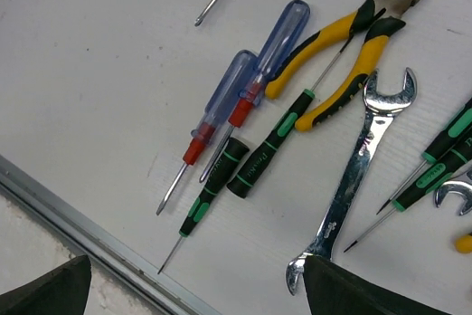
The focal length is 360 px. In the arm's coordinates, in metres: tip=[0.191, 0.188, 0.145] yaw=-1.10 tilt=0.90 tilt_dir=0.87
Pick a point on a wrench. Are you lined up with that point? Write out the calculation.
Wrench: at (382, 108)
Where the gripper would land if it went straight down: (280, 231)
Gap right in the image ~ 0.074 m
Gap up in the image ~ 0.091 m
Image right, in the arm's axes = (cos(yaw), sin(yaw)) = (cos(-1.10), sin(-1.10)) = (0.454, -0.891)
Image up, in the arm's axes = (-sin(yaw), cos(yaw)) = (0.891, 0.454)
Move = gap right * image right + gap up * image up = 0.074 * (0.454, -0.891) + 0.091 * (0.891, 0.454) = (0.115, -0.025) m
Goal = tip + move = (0.191, 0.188) + (0.115, -0.025) = (0.306, 0.163) m
Length of the move = sqrt(0.115**2 + (-0.025)**2) = 0.118 m
Lined up (within 0.02 m)? 0.118 >= 0.02, so no
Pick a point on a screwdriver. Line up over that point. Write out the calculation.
Screwdriver: at (224, 99)
Where the gripper would land if it went straight down: (280, 231)
Gap right in the image ~ -0.040 m
Gap up in the image ~ 0.108 m
Image right, in the arm's axes = (cos(yaw), sin(yaw)) = (cos(-1.10), sin(-1.10)) = (0.454, -0.891)
Image up, in the arm's axes = (-sin(yaw), cos(yaw)) = (0.891, 0.454)
Move = gap right * image right + gap up * image up = -0.040 * (0.454, -0.891) + 0.108 * (0.891, 0.454) = (0.078, 0.085) m
Goal = tip + move = (0.191, 0.188) + (0.078, 0.085) = (0.269, 0.273) m
Length of the move = sqrt(0.078**2 + 0.085**2) = 0.115 m
Lined up already (within 0.02 m)? 0.115 >= 0.02, so no
